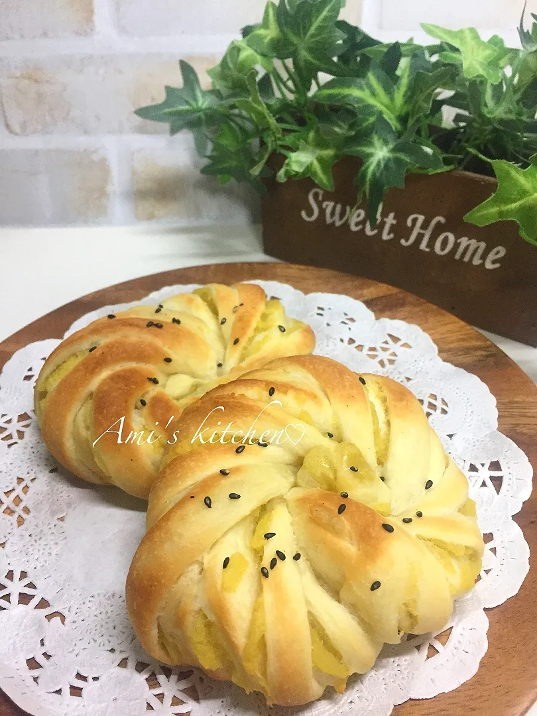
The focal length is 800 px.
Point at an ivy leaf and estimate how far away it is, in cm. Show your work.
Location: (386, 162)
Endpoints: (368, 212), (404, 136)
Size in the image = √((404 - 368)² + (212 - 136)²) = 84 px
Real size ≈ 3.7 cm
Depth = focal length × real size / size in the image = 800 × 3.7 / 84 = 35.2 cm
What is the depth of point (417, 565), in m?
0.246
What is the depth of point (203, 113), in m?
0.398
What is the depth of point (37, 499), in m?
0.301
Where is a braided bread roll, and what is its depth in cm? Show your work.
Location: (301, 530)
Endpoints: (150, 651), (430, 427)
Size in the image = √((430 - 150)² + (651 - 427)²) = 359 px
Real size ≈ 11.2 cm
Depth = focal length × real size / size in the image = 800 × 11.2 / 359 = 25.0 cm
